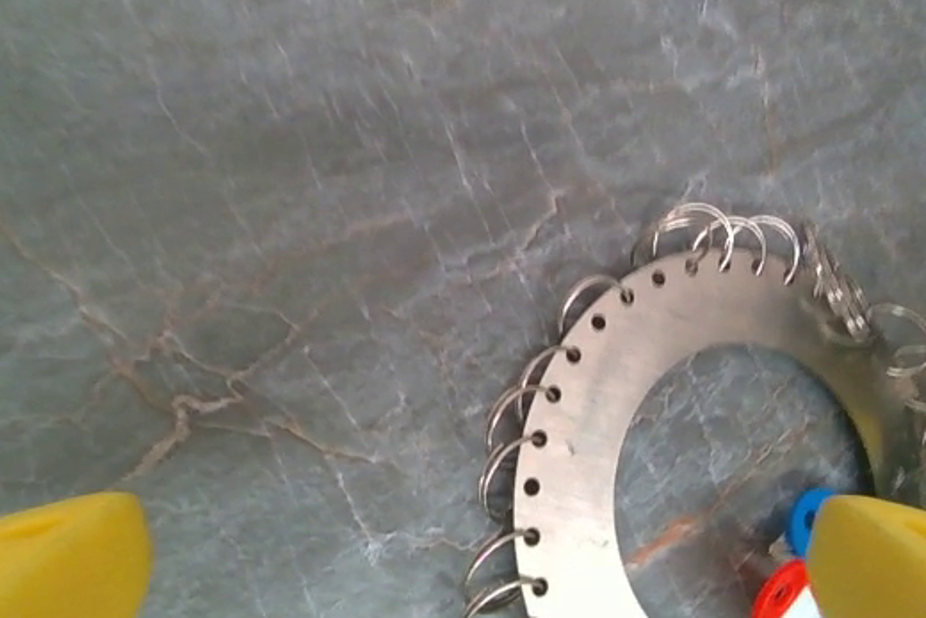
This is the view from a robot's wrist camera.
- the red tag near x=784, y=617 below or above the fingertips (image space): below
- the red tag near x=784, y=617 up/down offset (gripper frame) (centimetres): 8.2 down
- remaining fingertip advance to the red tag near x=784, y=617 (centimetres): 5.0
